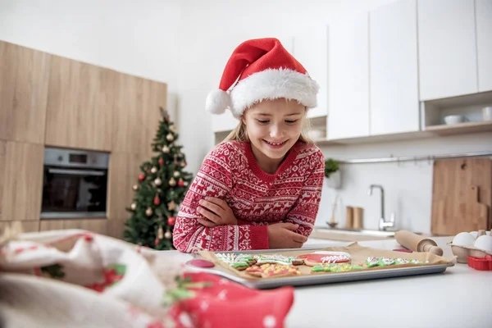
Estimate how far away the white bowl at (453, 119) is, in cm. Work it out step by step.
Edge pixels: (444, 121), (463, 117)
Actual size ≈ 12.8 cm
Size in pixels = √((463 − 444)² + (121 − 117)²) = 19 px
Focal length ≈ 400 px
Distance from the camera = focal length × actual size / size in pixels = 400 × 12.8 / 19 = 269.5 cm
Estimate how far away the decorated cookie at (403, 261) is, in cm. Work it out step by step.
Edge pixels: (395, 261), (409, 261)
Actual size ≈ 3.1 cm
Size in pixels = 409 − 395 = 14 px
Distance from the camera = focal length × actual size / size in pixels = 400 × 3.1 / 14 = 88.6 cm
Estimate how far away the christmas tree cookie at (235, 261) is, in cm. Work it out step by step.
Edge pixels: (216, 257), (256, 259)
Actual size ≈ 8.1 cm
Size in pixels = √((256 − 216)² + (259 − 257)²) = 40 px
Distance from the camera = focal length × actual size / size in pixels = 400 × 8.1 / 40 = 81.0 cm
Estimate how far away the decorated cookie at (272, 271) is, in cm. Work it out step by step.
Edge pixels: (245, 272), (298, 268)
Actual size ≈ 9.3 cm
Size in pixels = √((298 − 245)² + (272 − 268)²) = 53 px
Distance from the camera = focal length × actual size / size in pixels = 400 × 9.3 / 53 = 70.2 cm
